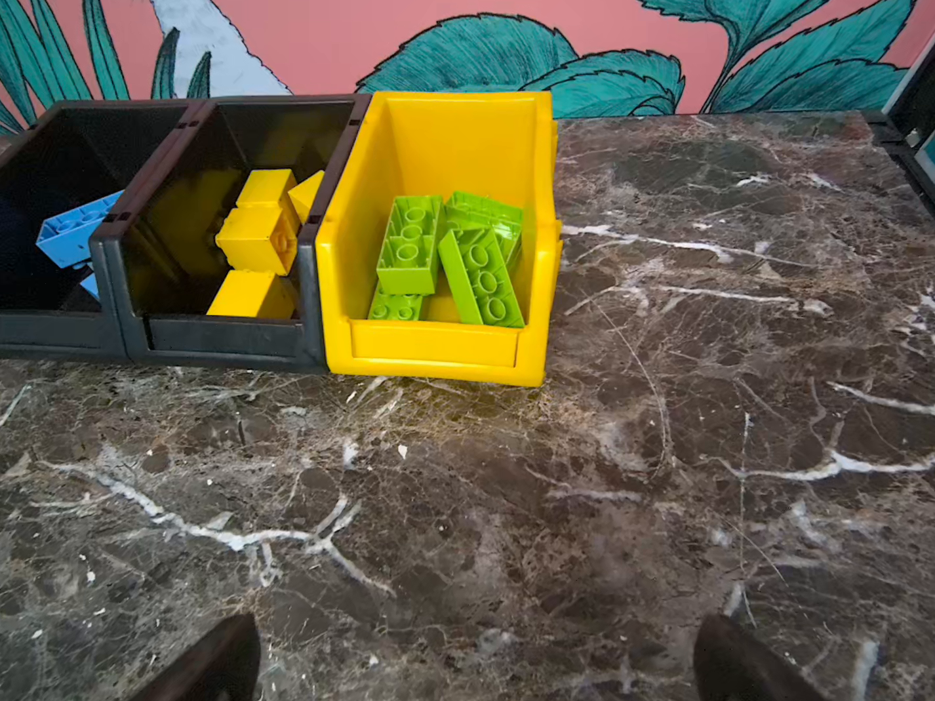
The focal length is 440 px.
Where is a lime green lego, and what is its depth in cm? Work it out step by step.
Pixel: (410, 242)
Endpoints: (383, 243), (437, 247)
Apparent size = √((437 - 383)² + (247 - 243)²) = 54 px
Real size ≈ 3.2 cm
Distance from the camera = focal length × real size / apparent size = 440 × 3.2 / 54 = 26.1 cm
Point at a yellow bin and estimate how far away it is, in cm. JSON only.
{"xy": [436, 144], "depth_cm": 30.8}
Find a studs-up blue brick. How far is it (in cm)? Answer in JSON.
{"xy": [69, 229], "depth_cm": 29.3}
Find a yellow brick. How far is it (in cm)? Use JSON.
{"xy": [257, 294], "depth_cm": 26.9}
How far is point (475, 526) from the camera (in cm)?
22.7
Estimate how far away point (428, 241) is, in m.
0.267
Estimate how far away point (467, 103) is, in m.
0.287
